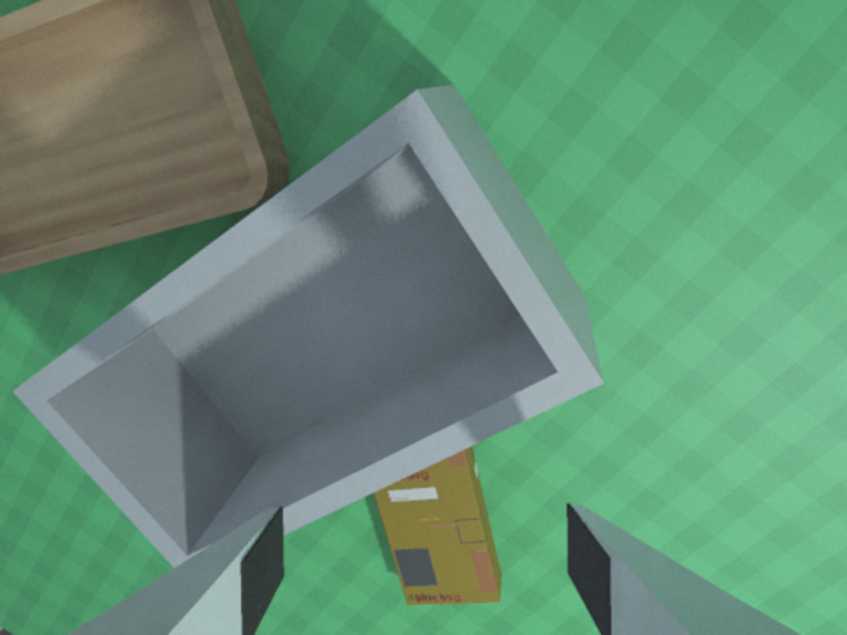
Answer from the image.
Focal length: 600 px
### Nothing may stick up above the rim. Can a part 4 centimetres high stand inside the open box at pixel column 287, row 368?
Yes

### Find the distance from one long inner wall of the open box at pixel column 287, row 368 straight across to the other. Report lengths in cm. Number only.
7

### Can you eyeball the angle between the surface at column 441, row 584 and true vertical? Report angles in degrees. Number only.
90

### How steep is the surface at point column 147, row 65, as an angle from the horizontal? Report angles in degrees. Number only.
0

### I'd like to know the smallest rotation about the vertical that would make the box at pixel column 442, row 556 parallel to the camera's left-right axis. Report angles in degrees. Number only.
77

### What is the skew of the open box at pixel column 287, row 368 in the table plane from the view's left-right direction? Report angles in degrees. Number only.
35

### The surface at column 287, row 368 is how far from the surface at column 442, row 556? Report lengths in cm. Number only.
10

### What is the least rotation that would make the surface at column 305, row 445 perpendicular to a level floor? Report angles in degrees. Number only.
0

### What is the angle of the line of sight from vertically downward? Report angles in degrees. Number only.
24

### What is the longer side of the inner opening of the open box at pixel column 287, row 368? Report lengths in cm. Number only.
14

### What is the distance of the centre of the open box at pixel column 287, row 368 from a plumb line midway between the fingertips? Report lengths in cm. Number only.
5

